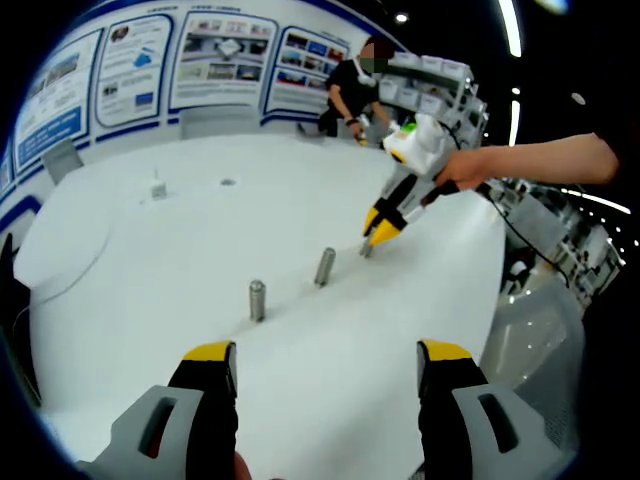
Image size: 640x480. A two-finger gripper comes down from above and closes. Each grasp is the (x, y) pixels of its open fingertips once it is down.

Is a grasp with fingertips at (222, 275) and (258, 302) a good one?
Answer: No

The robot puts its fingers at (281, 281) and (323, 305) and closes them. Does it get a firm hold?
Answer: No

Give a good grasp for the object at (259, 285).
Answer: [[246, 314], [268, 293]]

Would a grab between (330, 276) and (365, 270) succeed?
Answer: No

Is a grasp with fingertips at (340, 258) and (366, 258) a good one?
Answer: No

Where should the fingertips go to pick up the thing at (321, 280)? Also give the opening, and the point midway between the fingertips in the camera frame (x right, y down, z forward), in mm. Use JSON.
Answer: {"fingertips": [[305, 273], [342, 266]], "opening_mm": 53, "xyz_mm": [2, 31, 265]}

